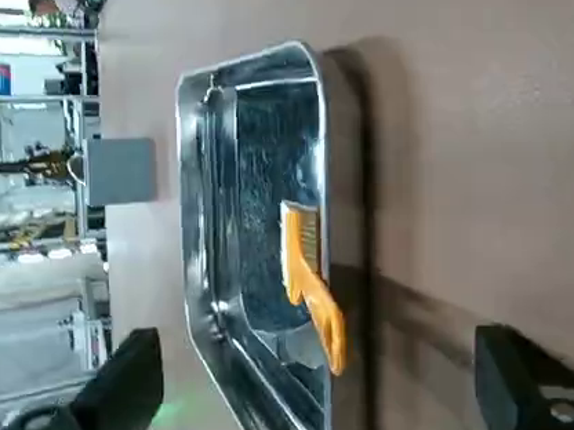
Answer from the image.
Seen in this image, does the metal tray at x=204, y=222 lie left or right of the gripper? left
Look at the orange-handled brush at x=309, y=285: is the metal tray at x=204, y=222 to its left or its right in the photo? left
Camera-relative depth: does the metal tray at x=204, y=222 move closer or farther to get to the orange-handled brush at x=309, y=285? closer
